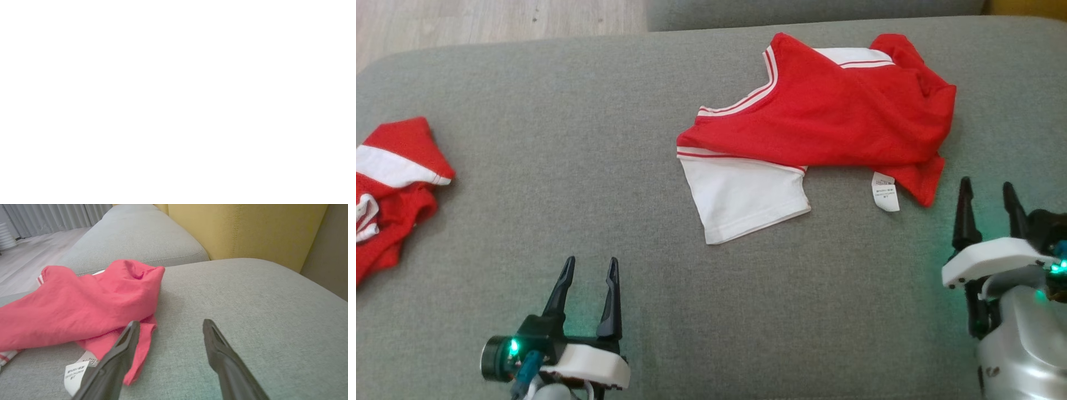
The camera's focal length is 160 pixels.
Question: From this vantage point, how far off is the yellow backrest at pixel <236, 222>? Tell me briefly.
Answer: The yellow backrest at pixel <236, 222> sits about 17.7 inches away.

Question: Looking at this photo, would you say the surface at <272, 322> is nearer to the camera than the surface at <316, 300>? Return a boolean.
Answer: true

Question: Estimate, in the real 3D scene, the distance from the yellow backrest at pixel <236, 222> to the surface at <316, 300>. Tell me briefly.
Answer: Looks like 12.0 inches.

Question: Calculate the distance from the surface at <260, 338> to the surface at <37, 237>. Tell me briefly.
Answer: Estimated: 152.9 inches.

